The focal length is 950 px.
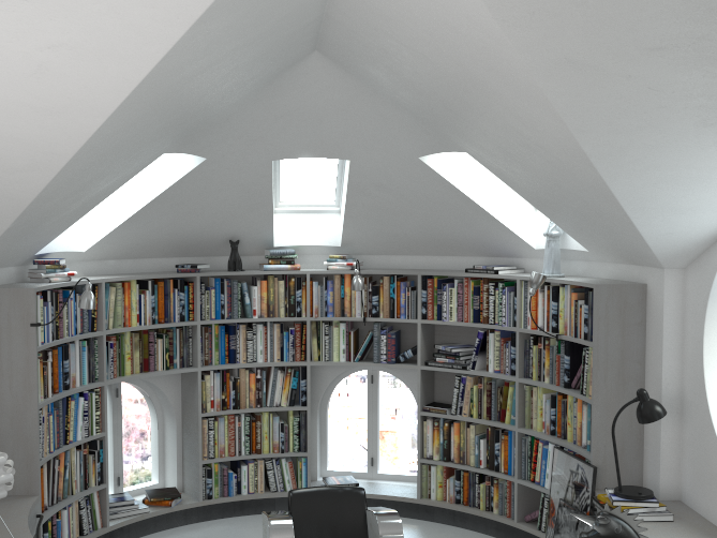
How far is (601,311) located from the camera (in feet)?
20.8

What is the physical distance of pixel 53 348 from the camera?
254 inches

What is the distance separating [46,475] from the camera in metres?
6.35

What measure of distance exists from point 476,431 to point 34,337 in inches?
138

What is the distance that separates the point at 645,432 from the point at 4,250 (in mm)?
4303

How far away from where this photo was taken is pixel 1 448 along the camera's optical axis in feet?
19.9

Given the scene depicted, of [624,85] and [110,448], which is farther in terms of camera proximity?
[110,448]

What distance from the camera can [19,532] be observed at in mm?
5365

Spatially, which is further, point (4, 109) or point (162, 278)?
point (162, 278)

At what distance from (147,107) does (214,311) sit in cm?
357

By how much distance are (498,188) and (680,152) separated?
2630mm

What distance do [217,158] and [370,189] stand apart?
127 cm

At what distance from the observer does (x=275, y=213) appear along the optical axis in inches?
318

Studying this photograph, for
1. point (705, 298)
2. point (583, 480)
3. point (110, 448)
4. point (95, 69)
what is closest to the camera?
point (95, 69)

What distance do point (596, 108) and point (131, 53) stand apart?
1.96 metres

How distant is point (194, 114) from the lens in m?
5.41

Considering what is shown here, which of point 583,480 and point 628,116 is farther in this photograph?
point 583,480

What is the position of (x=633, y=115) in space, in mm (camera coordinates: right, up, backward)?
(1186, 664, -4199)

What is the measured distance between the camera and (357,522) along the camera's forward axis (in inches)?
243

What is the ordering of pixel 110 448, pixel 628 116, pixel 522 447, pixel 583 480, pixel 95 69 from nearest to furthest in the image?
pixel 95 69 < pixel 628 116 < pixel 583 480 < pixel 522 447 < pixel 110 448

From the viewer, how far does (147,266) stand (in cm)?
770

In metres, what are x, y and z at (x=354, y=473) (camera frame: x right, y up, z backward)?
(-0.04, -1.82, -8.46)

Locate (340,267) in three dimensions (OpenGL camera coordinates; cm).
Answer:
(-15, 1, -795)
